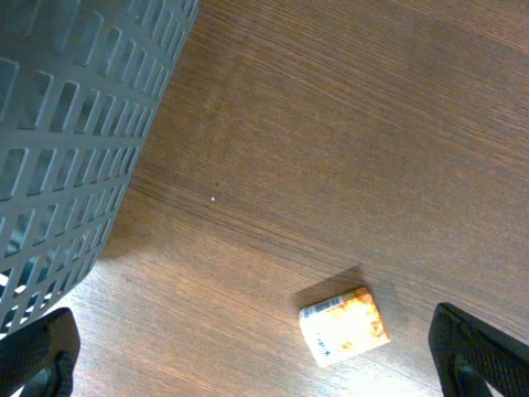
The grey slatted basket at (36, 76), left of the hand or right of it?

Should be left.

find the forward offset of the grey slatted basket from the fingertips along the gripper's pointing direction

Approximately 8.8 cm.

